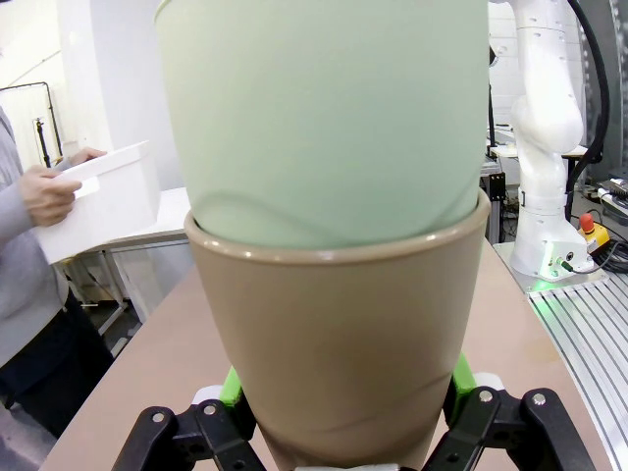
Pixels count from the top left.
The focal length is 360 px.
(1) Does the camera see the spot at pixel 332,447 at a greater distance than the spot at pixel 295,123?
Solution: yep
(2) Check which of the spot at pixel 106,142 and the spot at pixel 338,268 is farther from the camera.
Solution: spot at pixel 106,142
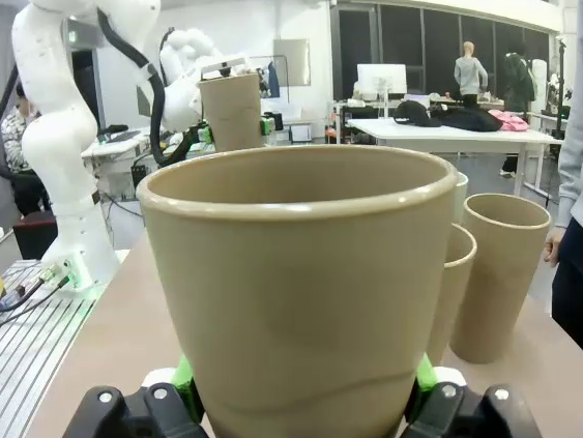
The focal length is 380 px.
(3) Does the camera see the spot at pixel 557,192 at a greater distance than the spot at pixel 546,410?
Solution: yep
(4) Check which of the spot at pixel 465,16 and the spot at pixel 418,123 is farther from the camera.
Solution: spot at pixel 465,16
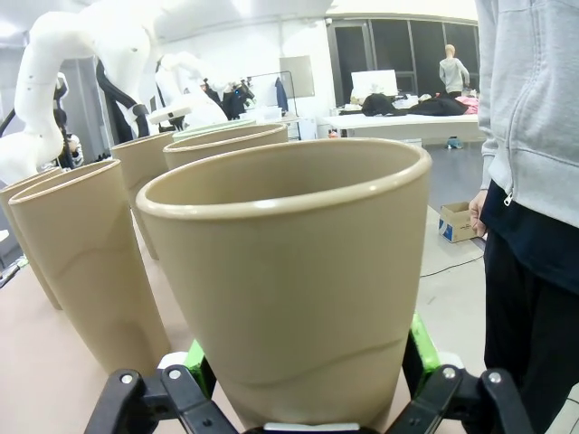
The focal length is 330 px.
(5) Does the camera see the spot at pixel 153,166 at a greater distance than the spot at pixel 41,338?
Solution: yep
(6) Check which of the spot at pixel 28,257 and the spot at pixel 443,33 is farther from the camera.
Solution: spot at pixel 443,33
